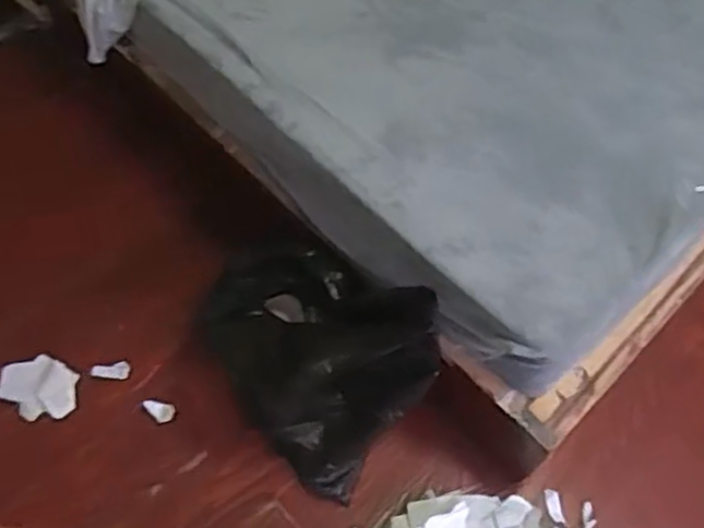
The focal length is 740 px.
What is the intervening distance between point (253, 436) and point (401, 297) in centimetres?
44.1

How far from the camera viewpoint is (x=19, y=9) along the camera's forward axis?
1.887 meters

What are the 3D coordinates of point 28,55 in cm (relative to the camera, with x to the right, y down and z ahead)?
(-81.4, -53.0, 189.5)

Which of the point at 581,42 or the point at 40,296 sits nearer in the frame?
the point at 581,42

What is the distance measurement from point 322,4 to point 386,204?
45.0 centimetres

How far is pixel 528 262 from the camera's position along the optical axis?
1112 mm

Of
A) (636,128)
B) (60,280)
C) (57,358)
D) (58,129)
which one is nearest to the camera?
(636,128)

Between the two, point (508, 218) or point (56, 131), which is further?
point (56, 131)

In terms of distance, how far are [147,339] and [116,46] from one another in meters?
0.608

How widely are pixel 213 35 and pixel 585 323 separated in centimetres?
80.8

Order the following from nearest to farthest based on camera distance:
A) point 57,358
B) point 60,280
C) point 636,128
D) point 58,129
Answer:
point 636,128 < point 57,358 < point 60,280 < point 58,129

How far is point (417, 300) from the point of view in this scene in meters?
1.094

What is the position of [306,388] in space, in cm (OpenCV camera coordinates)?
(-8.1, 22.5, 135.8)

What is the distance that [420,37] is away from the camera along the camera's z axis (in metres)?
1.357

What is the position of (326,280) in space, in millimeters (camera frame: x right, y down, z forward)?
(-41, 28, 1257)

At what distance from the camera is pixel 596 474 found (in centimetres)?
139.4

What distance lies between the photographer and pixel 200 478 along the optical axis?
1.369 meters

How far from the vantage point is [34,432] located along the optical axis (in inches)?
55.03

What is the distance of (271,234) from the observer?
1429 mm

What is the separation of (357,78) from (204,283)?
1.700ft

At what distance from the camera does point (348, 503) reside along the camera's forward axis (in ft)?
4.434

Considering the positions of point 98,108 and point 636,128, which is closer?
point 636,128

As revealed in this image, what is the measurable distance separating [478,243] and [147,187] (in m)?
0.940
